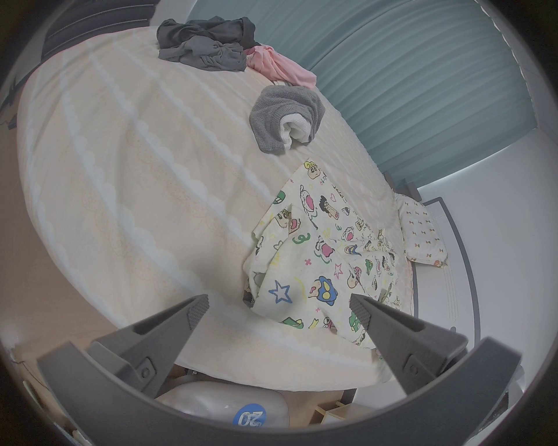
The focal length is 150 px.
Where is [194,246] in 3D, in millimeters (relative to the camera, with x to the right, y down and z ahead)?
(-81, 24, 134)

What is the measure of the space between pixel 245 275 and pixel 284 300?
0.050 metres

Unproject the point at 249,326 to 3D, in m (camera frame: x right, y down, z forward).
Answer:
(-0.030, 0.111, 0.140)

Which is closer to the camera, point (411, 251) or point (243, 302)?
point (243, 302)

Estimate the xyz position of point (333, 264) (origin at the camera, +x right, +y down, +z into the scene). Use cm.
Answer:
(8.2, 6.2, 21.1)

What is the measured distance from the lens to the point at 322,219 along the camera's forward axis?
0.278 m

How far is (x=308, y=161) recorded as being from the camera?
0.300 m

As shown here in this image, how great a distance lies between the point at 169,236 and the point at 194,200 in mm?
47

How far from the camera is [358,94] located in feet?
3.177

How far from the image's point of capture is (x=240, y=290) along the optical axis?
5.83 inches

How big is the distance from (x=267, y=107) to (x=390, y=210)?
0.918m

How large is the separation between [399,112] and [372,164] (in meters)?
0.671

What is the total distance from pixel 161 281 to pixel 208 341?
72 millimetres

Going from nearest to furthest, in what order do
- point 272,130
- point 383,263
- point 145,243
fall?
point 145,243 → point 272,130 → point 383,263

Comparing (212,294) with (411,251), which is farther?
(411,251)

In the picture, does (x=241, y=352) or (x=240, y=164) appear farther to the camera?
(x=240, y=164)

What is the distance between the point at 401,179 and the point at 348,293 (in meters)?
1.867

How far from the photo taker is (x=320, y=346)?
0.184m

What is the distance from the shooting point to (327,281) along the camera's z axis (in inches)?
7.54

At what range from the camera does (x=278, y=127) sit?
225 mm

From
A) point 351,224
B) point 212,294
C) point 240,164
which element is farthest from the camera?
point 351,224

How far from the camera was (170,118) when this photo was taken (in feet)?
0.502

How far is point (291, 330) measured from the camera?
0.547 ft
